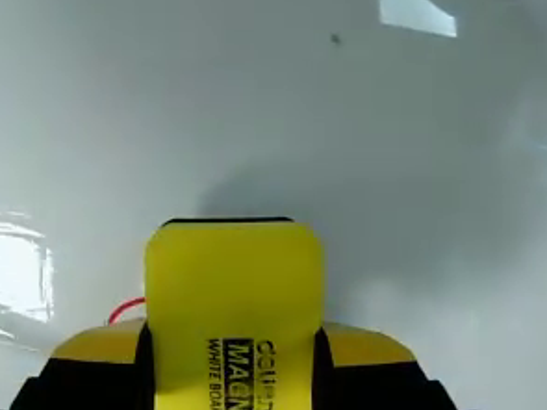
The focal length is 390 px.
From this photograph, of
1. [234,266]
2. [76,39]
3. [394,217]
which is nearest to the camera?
[234,266]

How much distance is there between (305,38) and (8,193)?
5.52 inches

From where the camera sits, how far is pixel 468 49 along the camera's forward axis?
16.7 cm

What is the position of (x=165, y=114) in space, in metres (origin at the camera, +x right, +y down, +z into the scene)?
(-0.041, -0.035, 0.143)

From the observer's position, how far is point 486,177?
0.17 meters

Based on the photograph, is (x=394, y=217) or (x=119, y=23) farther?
(x=394, y=217)

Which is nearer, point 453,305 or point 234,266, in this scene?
point 234,266

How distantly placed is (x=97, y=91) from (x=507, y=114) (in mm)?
195

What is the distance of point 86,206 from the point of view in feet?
0.46

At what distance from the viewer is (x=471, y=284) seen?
0.17m

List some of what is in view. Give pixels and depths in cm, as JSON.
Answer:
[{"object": "eraser", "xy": [232, 355], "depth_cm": 9.7}]

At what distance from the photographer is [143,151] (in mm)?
143

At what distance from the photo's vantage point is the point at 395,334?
0.17 meters

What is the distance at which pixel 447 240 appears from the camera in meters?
0.17

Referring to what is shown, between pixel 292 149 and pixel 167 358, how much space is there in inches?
3.64

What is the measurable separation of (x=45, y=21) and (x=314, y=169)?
0.427ft

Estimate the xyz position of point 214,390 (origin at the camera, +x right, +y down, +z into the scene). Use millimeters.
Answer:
(-15, 50, 96)

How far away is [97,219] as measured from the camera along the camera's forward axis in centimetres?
14.2
